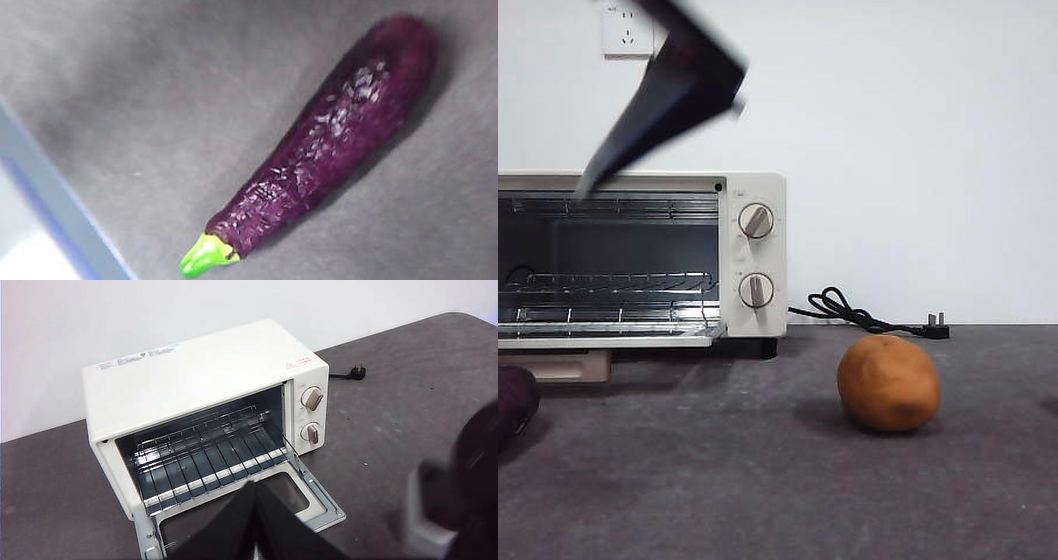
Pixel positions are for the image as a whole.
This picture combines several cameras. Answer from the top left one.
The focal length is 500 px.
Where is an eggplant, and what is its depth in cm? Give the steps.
Location: (327, 137)
Opposite edges: (232, 263), (427, 24)
Size in pixels = √((427 - 232)² + (263 - 24)²) = 308 px
Actual size ≈ 14.7 cm
Distance from the camera = focal length · actual size / size in pixels = 500 · 14.7 / 308 = 23.9 cm
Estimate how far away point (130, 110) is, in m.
0.316
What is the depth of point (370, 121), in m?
0.237
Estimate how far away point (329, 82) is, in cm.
24.8
